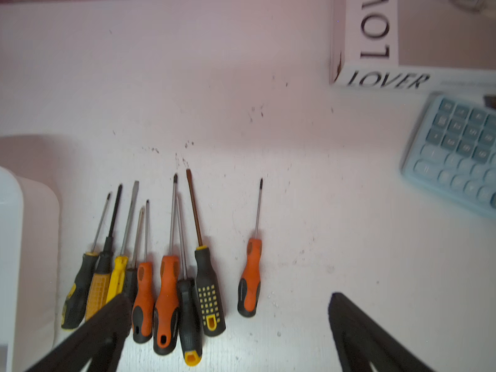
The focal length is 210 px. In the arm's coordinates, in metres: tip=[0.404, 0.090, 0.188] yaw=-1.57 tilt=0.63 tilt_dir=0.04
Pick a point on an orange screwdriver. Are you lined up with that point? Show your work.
Orange screwdriver: at (248, 291)
Going straight down, the gripper lands at: (238, 252)
Error right in the picture ≈ 0.012 m
Error up in the picture ≈ -0.037 m
Picture right, in the arm's axes = (cos(yaw), sin(yaw)) = (cos(-1.57), sin(-1.57)) = (0.001, -1.000)
Picture up, in the arm's axes = (-sin(yaw), cos(yaw)) = (1.000, 0.001)
Move = error right · picture right + error up · picture up = 0.012 · (0.001, -1.000) + (-0.037) · (1.000, 0.001) = (-0.037, -0.012) m
New position = tip + move = (0.404, 0.090) + (-0.037, -0.012) = (0.367, 0.078) m
Distance to move = √((-0.037)² + (-0.012)²) = 0.039 m
Lined up (within 0.02 m)? 0.039 ≥ 0.02, so no
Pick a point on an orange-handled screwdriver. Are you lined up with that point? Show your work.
Orange-handled screwdriver: at (145, 298)
Going straight down, the gripper lands at: (238, 252)
Error right in the picture ≈ -0.109 m
Error up in the picture ≈ -0.047 m
Picture right, in the arm's axes = (cos(yaw), sin(yaw)) = (cos(-1.57), sin(-1.57)) = (0.001, -1.000)
Picture up, in the arm's axes = (-sin(yaw), cos(yaw)) = (1.000, 0.001)
Move = error right · picture right + error up · picture up = -0.109 · (0.001, -1.000) + (-0.047) · (1.000, 0.001) = (-0.047, 0.109) m
New position = tip + move = (0.404, 0.090) + (-0.047, 0.109) = (0.357, 0.199) m
Distance to move = √((-0.047)² + 0.109²) = 0.119 m
Lined up (within 0.02 m)? 0.119 ≥ 0.02, so no
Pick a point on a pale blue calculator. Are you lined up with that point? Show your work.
Pale blue calculator: at (473, 151)
Going straight down, the gripper lands at: (238, 252)
Error right in the picture ≈ 0.286 m
Error up in the picture ≈ 0.117 m
Picture right, in the arm's axes = (cos(yaw), sin(yaw)) = (cos(-1.57), sin(-1.57)) = (0.001, -1.000)
Picture up, in the arm's axes = (-sin(yaw), cos(yaw)) = (1.000, 0.001)
Move = error right · picture right + error up · picture up = 0.286 · (0.001, -1.000) + 0.117 · (1.000, 0.001) = (0.117, -0.286) m
New position = tip + move = (0.404, 0.090) + (0.117, -0.286) = (0.521, -0.196) m
Distance to move = √(0.117² + (-0.286)²) = 0.309 m
Lined up (within 0.02 m)? 0.309 ≥ 0.02, so no
